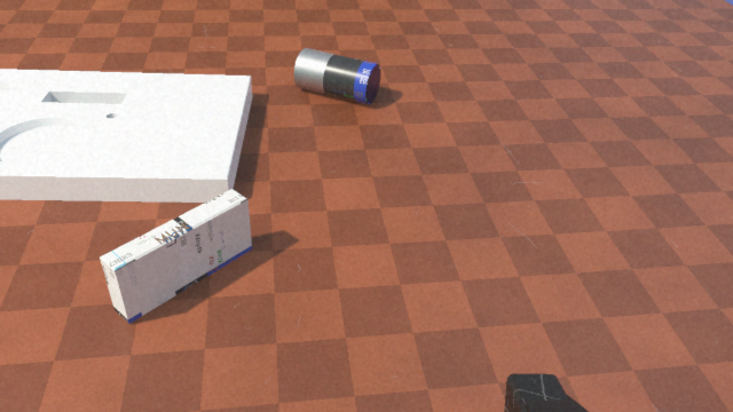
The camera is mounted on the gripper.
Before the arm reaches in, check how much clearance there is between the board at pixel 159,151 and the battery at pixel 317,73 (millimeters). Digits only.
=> 27
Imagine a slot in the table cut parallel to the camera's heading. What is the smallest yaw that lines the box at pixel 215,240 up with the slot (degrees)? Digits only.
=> 40
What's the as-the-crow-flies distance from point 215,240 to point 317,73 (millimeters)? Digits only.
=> 164
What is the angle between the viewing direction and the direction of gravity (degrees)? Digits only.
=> 52
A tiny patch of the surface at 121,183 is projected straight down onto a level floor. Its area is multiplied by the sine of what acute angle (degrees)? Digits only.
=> 1
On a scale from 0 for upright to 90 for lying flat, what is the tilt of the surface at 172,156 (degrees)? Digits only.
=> 90
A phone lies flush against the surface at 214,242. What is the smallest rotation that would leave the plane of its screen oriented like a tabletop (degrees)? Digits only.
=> 90
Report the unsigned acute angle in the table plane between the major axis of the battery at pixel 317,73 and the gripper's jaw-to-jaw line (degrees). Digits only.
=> 21
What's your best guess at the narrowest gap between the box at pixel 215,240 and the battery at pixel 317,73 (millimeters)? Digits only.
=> 139
